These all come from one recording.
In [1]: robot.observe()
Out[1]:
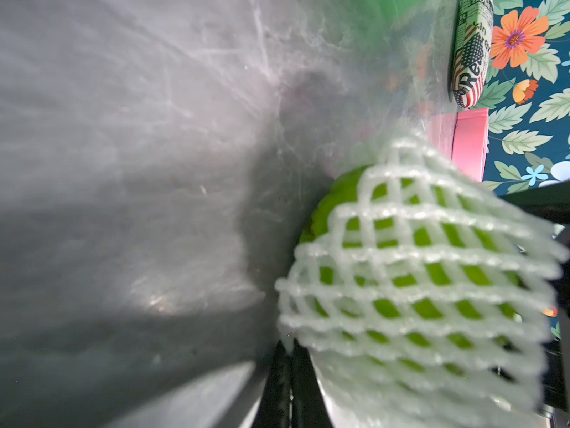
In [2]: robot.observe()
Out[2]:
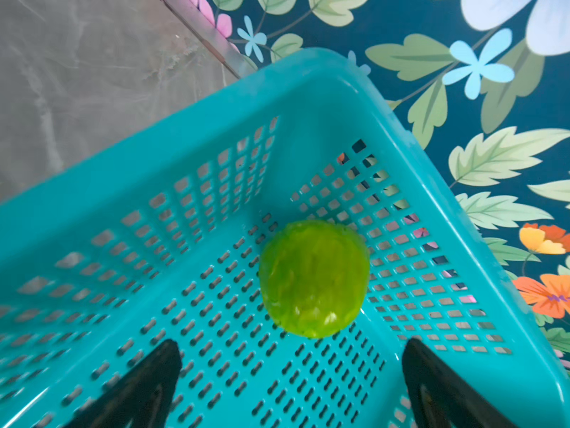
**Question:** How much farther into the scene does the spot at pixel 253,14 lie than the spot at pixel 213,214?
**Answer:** 6.0 centimetres

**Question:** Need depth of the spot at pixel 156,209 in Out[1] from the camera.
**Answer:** 5.8 centimetres

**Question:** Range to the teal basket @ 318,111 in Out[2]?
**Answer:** 13.2 centimetres

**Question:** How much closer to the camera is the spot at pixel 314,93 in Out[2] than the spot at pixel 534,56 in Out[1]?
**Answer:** 30.5 centimetres

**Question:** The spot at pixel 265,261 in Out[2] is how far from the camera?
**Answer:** 15.0 centimetres

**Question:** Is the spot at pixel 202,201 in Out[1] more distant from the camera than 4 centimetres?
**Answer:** yes

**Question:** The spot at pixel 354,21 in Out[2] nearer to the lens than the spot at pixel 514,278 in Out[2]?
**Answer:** yes

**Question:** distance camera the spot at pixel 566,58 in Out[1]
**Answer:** 40.4 centimetres

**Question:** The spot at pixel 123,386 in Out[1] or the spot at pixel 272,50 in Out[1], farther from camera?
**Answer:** the spot at pixel 272,50 in Out[1]

